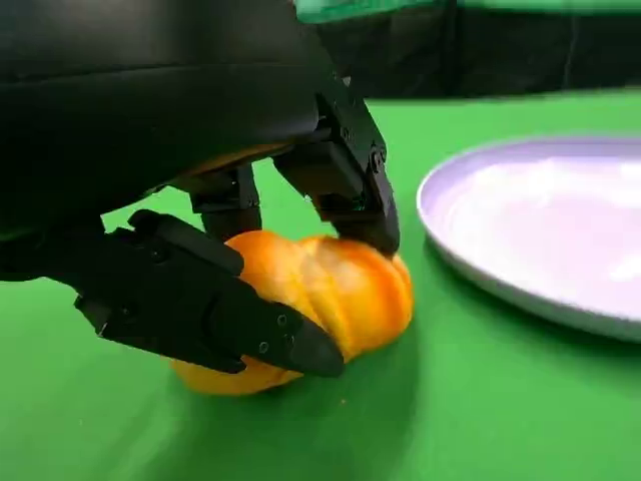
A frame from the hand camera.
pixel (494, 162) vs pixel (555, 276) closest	pixel (555, 276)
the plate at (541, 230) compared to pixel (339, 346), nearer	pixel (339, 346)
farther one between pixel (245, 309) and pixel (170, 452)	pixel (170, 452)
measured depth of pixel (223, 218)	16 cm
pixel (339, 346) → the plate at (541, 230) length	15 cm
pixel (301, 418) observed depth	15 cm
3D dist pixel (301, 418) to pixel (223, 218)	8 cm
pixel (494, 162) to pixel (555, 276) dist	12 cm
